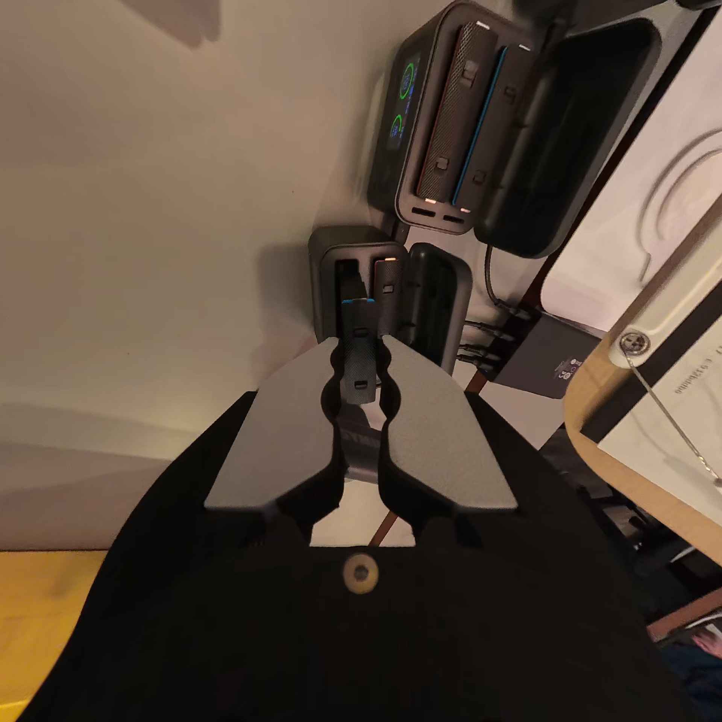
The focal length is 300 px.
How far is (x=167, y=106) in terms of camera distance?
138mm

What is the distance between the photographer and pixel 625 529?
2404 millimetres

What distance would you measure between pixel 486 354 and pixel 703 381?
124 millimetres

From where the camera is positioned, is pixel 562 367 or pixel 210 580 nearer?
pixel 210 580

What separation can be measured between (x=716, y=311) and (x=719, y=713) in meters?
2.053

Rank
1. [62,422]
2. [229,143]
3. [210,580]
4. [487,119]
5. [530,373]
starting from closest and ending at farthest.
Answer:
[210,580] → [487,119] → [229,143] → [62,422] → [530,373]

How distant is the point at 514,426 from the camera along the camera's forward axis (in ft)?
1.179

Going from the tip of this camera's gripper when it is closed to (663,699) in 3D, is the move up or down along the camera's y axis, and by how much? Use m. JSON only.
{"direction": "down", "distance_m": 0.054}

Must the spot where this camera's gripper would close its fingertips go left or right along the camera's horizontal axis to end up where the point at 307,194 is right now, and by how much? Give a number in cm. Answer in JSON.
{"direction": "left", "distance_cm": 3.0}

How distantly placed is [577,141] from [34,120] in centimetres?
22.7

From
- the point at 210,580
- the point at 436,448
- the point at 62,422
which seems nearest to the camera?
the point at 210,580

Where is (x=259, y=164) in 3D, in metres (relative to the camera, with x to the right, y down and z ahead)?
(-0.053, -0.103, 0.159)

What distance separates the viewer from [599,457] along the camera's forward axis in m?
0.180

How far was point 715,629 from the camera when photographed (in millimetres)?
1147

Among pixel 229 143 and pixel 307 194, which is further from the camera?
pixel 307 194

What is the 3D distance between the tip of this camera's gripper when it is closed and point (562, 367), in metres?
0.228

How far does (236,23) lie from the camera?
0.130m

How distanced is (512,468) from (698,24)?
0.961 feet

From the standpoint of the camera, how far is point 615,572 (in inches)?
2.08

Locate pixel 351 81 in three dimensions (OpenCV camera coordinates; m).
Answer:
(-0.005, -0.138, 0.150)

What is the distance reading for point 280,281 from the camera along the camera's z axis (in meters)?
0.195

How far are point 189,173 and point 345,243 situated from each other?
0.089m

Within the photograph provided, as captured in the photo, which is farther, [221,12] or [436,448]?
[221,12]

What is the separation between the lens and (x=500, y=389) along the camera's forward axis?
1.031ft

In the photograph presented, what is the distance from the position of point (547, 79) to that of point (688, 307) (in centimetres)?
11.7

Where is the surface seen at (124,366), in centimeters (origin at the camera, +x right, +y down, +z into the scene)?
(-15.5, 0.4, 19.9)

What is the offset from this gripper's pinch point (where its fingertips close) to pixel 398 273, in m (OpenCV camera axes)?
(0.019, -0.036, 0.011)
